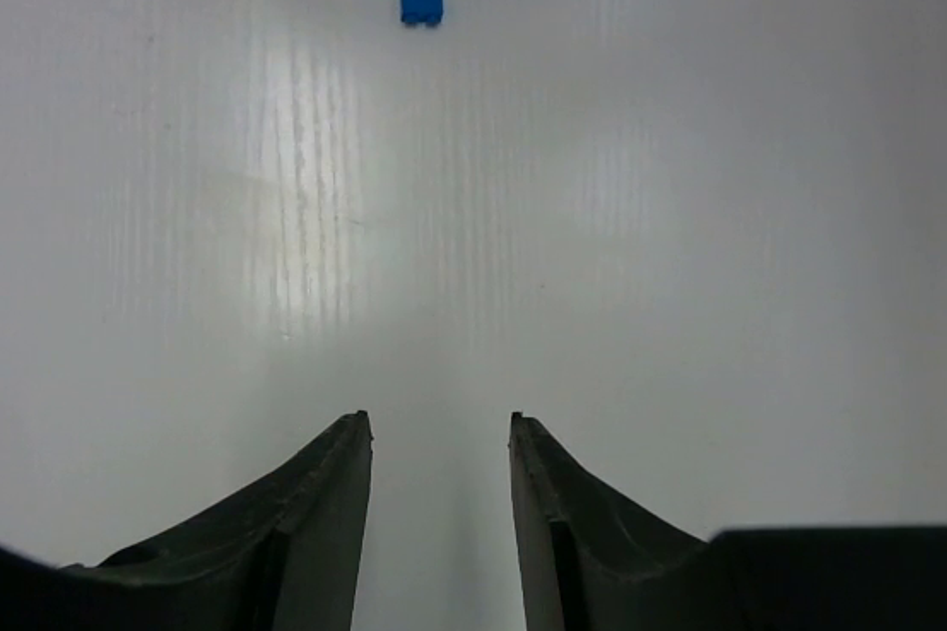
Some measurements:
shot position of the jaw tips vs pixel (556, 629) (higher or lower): Higher
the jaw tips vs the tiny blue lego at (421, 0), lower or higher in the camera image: Lower
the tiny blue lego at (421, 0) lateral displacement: Left: 0.9 cm
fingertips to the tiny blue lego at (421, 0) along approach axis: 17.7 cm
